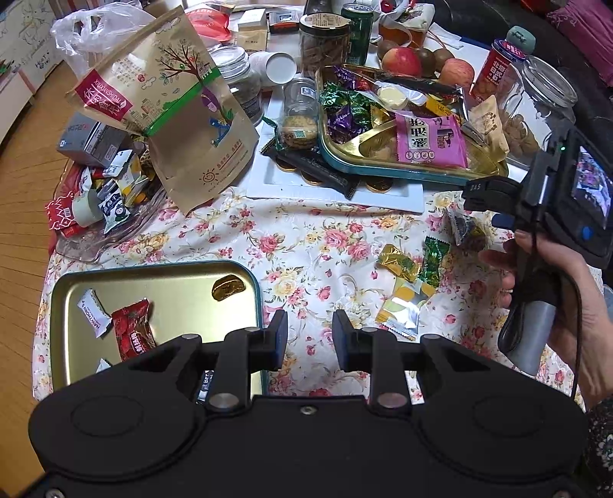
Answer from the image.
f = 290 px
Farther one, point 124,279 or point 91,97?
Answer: Point 124,279.
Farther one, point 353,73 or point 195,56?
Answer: Point 353,73.
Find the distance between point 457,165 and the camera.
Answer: Roughly 33.4 cm.
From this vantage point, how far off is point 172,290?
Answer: Roughly 30.9 cm.
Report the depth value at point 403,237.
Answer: Roughly 33.4 cm.
